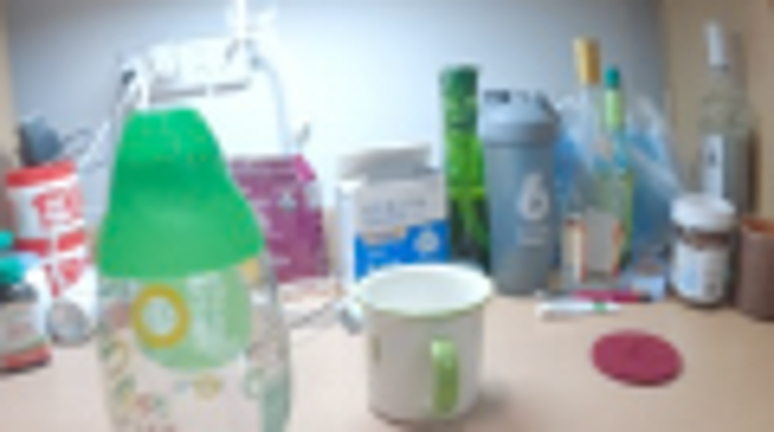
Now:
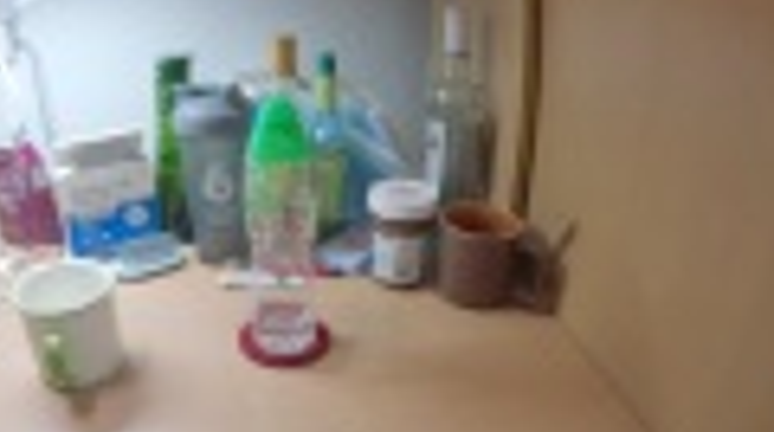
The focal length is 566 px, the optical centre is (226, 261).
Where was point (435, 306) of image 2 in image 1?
[736, 321]
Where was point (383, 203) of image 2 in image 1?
[692, 214]
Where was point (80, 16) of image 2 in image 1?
[325, 36]
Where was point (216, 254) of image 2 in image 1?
[521, 284]
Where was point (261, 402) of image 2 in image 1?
[652, 419]
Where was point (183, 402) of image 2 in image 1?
[573, 428]
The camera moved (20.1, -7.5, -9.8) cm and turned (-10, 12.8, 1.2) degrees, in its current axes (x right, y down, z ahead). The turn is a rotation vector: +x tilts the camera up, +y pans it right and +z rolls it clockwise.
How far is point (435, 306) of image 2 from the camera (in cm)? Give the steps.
Match in image 1: (736, 321)
Lens distortion: too large to triangulate
Estimated depth ≈ 59.6 cm
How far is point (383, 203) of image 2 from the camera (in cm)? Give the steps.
Match in image 1: (692, 214)
Lens distortion: too large to triangulate
Estimated depth ≈ 60.2 cm
